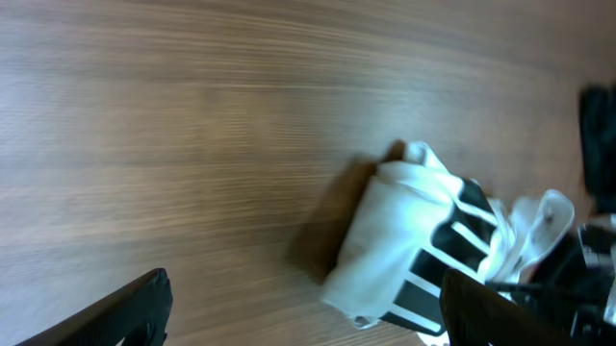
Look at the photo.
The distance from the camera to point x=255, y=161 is 22.8cm.
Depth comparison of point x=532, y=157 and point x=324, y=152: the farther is point x=532, y=157.
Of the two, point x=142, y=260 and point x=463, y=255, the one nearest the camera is point x=142, y=260.
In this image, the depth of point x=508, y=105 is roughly 33.3cm.
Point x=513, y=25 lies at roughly 31.0cm from the camera.
